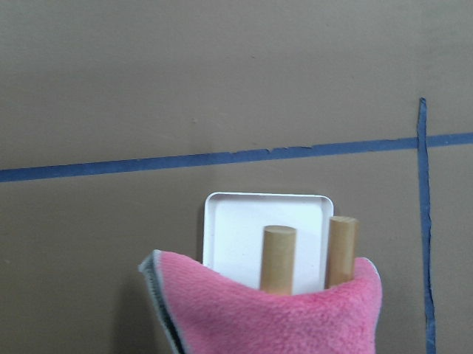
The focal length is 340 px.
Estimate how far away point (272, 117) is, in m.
0.288
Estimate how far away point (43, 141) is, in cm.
27.5
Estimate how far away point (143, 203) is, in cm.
28.4
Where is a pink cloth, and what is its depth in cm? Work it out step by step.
Pixel: (219, 316)
Edges: (161, 301), (379, 309)
Size in pixels = √((379 − 161)² + (309 − 301)²) = 218 px
Actual size ≈ 11.5 cm
Depth = focal length × actual size / size in pixels = 340 × 11.5 / 218 = 17.9 cm
